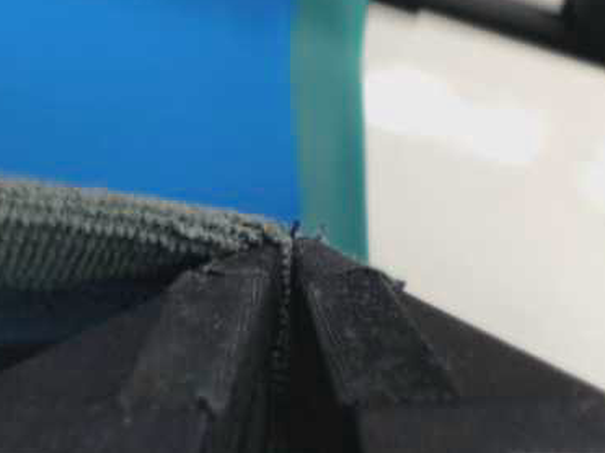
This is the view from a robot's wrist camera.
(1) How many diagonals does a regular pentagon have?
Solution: Five
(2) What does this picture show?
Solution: A close-up of dark gripper fingers meeting at the edge of a greyish ribbed fabric, with blue, green and pale areas blurred behind.
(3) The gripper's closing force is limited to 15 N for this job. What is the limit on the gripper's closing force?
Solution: 15 N
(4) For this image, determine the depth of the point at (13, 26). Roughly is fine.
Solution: 376 millimeters
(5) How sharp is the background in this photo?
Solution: The background is blurry and out of focus.
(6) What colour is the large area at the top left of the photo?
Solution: Bright blue
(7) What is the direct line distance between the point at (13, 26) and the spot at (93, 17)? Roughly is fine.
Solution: 33 millimeters
